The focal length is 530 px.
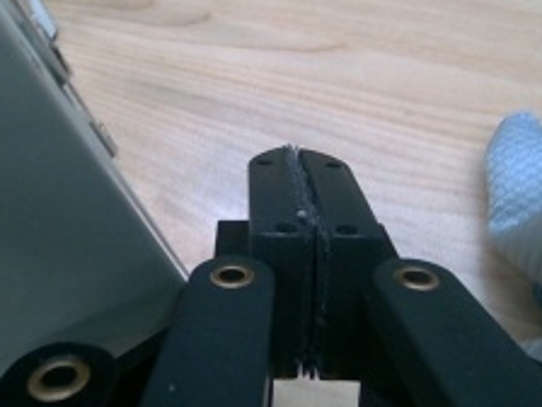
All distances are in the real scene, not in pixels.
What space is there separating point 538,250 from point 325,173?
64 millimetres

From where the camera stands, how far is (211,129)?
0.638 ft

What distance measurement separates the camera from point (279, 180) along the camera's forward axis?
9.8cm

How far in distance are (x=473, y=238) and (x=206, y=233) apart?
0.08m

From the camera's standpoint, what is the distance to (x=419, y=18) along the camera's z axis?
20.8 cm

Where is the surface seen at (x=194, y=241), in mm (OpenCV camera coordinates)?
(-25, 12, 171)

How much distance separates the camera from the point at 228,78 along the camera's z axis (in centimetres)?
20.7

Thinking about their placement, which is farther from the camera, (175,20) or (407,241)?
(175,20)

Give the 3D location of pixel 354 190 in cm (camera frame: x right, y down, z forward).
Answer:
(1.5, -0.2, 9.4)

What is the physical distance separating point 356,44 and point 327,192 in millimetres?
131

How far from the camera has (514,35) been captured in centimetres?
19.6

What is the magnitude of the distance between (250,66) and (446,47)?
0.07 meters

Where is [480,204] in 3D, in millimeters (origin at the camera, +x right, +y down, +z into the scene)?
(63, 0, 162)

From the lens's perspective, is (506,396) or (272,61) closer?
(506,396)

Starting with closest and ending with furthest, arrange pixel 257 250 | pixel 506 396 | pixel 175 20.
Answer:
pixel 506 396, pixel 257 250, pixel 175 20

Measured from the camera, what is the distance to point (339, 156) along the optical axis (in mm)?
179

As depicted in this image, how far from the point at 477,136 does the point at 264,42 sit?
9.3 cm

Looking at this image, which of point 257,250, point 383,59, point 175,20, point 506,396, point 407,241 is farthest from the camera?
point 175,20

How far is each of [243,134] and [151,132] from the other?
0.04 metres

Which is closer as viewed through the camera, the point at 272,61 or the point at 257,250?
the point at 257,250

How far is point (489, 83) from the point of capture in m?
0.18

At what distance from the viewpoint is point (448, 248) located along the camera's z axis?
0.16m

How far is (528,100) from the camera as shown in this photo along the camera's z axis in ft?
0.59
